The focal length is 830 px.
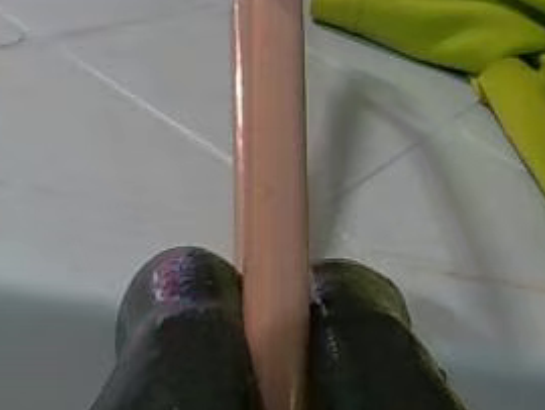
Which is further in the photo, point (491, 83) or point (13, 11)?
point (491, 83)

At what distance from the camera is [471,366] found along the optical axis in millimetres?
164

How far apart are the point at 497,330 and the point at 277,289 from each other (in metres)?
0.108

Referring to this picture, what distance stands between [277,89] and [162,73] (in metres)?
0.151

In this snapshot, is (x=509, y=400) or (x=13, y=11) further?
(x=13, y=11)

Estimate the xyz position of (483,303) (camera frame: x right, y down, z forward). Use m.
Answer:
(0.047, 0.022, 0.184)

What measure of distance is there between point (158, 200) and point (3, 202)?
34mm

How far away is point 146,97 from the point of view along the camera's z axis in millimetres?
219

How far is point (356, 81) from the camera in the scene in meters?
0.307

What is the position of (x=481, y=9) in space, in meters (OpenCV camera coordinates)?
(0.089, -0.084, 0.359)

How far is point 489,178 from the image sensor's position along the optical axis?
0.847ft

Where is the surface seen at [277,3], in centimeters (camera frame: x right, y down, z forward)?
(0.0, -2.3, 9.6)

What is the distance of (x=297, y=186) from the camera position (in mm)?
89

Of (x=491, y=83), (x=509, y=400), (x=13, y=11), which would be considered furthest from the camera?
(x=491, y=83)

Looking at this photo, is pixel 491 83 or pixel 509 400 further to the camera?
pixel 491 83

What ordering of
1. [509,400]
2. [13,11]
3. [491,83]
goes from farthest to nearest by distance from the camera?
1. [491,83]
2. [13,11]
3. [509,400]

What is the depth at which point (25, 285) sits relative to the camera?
136 millimetres

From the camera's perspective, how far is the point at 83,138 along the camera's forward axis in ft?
0.612

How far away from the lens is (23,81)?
8.10 inches

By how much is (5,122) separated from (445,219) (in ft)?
0.382

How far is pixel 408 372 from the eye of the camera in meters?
0.070
